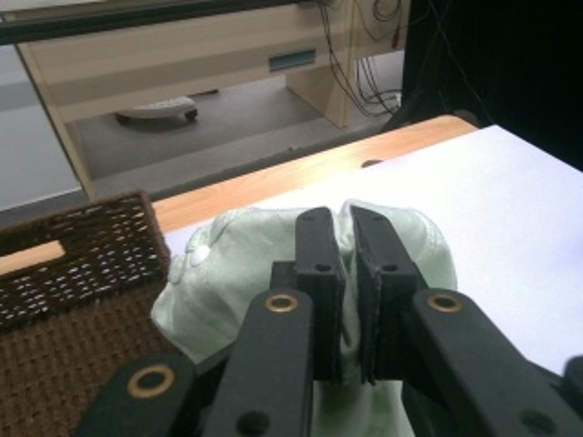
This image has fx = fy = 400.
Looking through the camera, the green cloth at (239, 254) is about 123 millimeters away.
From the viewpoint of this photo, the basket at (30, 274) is 379 millimeters away.
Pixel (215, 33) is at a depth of 1418 millimeters.
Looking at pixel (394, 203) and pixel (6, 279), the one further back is pixel (394, 203).
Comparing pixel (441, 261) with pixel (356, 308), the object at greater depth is pixel (441, 261).
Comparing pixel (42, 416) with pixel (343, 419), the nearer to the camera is pixel (343, 419).
